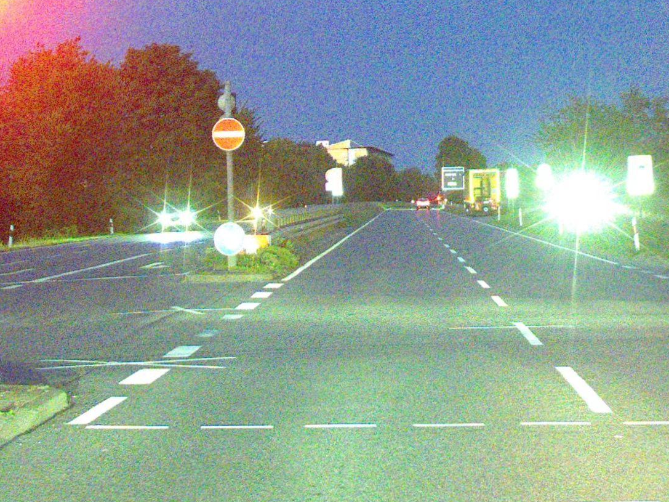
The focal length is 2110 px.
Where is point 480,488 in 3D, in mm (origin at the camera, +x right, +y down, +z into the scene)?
(761, 1220, 10933)

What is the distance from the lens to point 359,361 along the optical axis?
19604mm

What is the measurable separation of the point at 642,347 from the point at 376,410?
6676mm

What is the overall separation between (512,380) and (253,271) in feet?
67.8

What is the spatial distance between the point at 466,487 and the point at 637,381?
6.64 m

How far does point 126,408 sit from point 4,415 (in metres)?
1.39

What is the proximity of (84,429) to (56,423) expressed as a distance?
0.31 m

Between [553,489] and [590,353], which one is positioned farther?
[590,353]

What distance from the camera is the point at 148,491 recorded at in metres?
11.0

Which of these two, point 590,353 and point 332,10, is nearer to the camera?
point 590,353

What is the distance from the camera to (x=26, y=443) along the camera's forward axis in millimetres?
13172

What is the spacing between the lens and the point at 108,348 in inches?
836

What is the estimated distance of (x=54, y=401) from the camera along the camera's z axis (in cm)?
1455

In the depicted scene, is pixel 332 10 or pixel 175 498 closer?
pixel 175 498

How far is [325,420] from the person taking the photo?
14.4 metres

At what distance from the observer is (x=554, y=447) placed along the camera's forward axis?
1270 cm

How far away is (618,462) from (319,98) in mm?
27573

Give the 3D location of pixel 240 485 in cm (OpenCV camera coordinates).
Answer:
(-50, 124, 1126)

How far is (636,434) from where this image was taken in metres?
13.4

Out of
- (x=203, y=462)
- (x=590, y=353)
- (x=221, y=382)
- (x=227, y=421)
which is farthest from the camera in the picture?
(x=590, y=353)

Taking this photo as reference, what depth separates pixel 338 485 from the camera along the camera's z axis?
1106 cm

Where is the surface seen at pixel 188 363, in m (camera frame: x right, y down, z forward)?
(-1.34, 1.02, 19.46)

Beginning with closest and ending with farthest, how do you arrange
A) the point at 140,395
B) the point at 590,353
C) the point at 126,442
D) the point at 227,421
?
the point at 126,442 < the point at 227,421 < the point at 140,395 < the point at 590,353
